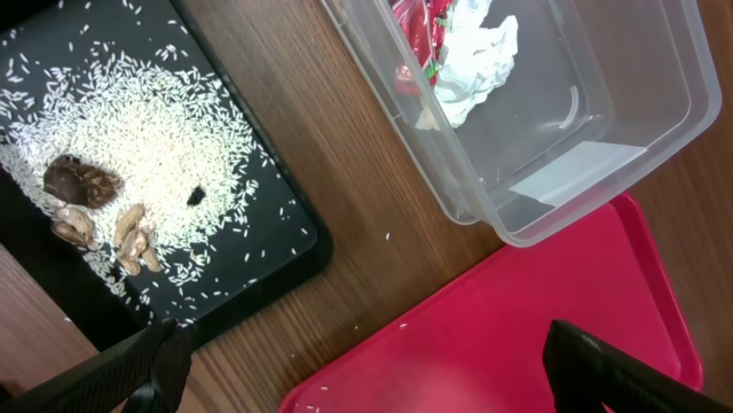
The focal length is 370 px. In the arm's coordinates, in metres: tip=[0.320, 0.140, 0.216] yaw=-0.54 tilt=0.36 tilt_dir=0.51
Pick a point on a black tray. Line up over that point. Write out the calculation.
Black tray: pixel (255, 281)
Going straight down, the gripper lands at: (316, 210)
Gap right in the picture ~ -0.052 m
Gap up in the picture ~ -0.061 m
Picture right, in the arm's axes = (cos(yaw), sin(yaw)) = (cos(-0.54), sin(-0.54)) = (0.858, -0.514)
Picture up, in the arm's axes = (-sin(yaw), cos(yaw)) = (0.514, 0.858)
Move = gap right * picture right + gap up * picture up = -0.052 * (0.858, -0.514) + (-0.061) * (0.514, 0.858) = (-0.076, -0.026) m
Goal = tip + move = (0.320, 0.140) + (-0.076, -0.026) = (0.244, 0.114) m
Distance to move = sqrt((-0.076)**2 + (-0.026)**2) = 0.080 m
Lined up to begin with (within 0.02 m)? 0.080 >= 0.02, so no
